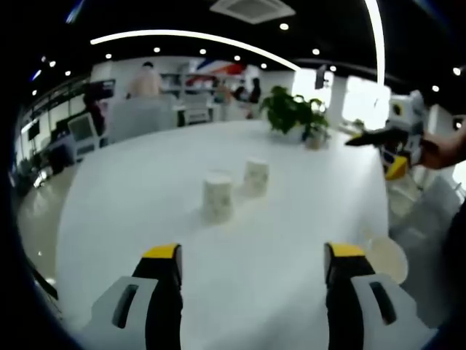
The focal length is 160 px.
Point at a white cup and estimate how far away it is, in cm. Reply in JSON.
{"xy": [217, 205], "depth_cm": 27.1}
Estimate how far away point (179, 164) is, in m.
0.483
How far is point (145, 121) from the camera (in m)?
0.799
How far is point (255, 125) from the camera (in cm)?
118.9
